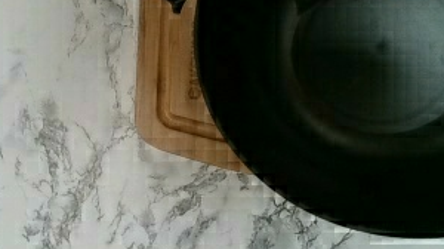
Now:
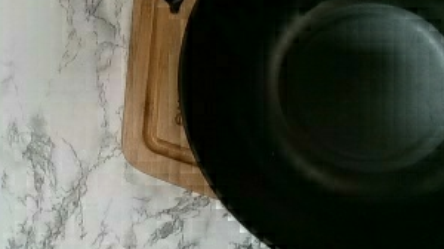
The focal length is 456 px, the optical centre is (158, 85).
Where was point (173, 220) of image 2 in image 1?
[191, 196]
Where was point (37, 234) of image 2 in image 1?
[54, 219]
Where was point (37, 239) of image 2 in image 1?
[54, 224]
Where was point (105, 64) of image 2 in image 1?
[114, 45]
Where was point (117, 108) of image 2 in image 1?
[129, 89]
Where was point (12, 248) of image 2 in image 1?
[29, 234]
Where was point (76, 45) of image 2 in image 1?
[84, 28]
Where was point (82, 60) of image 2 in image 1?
[90, 42]
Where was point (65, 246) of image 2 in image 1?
[83, 229]
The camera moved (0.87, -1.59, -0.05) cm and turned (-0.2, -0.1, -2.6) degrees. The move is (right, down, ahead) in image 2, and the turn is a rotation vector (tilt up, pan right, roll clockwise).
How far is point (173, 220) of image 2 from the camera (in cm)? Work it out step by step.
In image 1: (191, 196)
Lens distortion: small
Corrected for the turn = (191, 196) rotated by (0.2, 0.1, 2.6) degrees = (187, 196)
Parallax in y = 196 - 220 = -24 px
Pixels from centre = 196 - 85 = 111 px
Depth = (focal length * move down - pixels from centre * move ahead) / parallax = (456 * (-1.59) - 111 * (-0.05)) / (-24) = (-725.04 - (-5.55)) / (-24) = -719.49 / (-24) = 30.0 cm
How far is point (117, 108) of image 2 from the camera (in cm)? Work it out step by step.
In image 1: (129, 89)
Lens distortion: small
Corrected for the turn = (129, 89) rotated by (0.2, 0.1, 2.6) degrees = (130, 86)
Parallax in y = 86 - 108 = -22 px
Pixels from centre = 86 - 85 = 1 px
Depth = (focal length * move down - pixels from centre * move ahead) / parallax = (456 * (-1.59) - 1 * (-0.05)) / (-22) = (-725.04 - (-0.05)) / (-22) = -724.99 / (-22) = 33.0 cm
